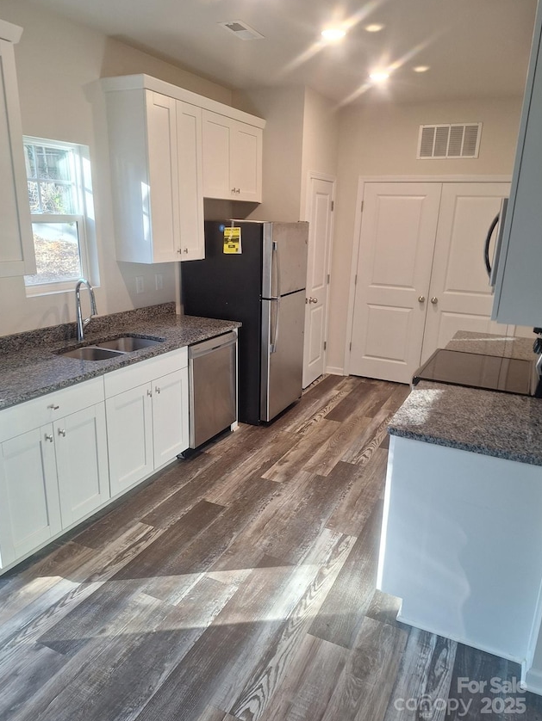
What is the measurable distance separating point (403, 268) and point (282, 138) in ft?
5.65

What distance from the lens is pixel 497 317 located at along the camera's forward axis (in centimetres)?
158

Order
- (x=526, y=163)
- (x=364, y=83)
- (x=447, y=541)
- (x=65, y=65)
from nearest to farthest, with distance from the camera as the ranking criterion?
(x=526, y=163) → (x=447, y=541) → (x=65, y=65) → (x=364, y=83)

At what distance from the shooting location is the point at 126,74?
10.5ft

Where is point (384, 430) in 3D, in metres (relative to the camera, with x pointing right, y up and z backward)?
(0.93, -0.57, -3.97)

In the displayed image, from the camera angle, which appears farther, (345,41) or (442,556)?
(345,41)

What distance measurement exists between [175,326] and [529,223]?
250 centimetres

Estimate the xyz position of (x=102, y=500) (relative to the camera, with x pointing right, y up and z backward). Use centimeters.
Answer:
(-93, -77, -268)

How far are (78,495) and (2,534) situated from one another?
43 centimetres

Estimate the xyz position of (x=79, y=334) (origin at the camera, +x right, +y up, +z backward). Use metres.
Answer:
(-1.17, 0.16, -2.96)

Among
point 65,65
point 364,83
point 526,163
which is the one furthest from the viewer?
point 364,83

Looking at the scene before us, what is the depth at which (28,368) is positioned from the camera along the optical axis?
2436 millimetres

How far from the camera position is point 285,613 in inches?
82.9

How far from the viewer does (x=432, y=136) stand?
4.45 m

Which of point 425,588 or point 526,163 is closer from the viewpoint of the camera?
point 526,163

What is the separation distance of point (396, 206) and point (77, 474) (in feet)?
12.5

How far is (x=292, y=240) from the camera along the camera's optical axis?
12.6ft

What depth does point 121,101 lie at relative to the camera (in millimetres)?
3007

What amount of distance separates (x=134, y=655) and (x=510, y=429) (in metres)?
1.67

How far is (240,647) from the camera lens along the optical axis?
1.92m

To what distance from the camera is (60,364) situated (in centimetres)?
253

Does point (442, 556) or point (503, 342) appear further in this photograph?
point (503, 342)

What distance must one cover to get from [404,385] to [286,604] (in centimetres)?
336
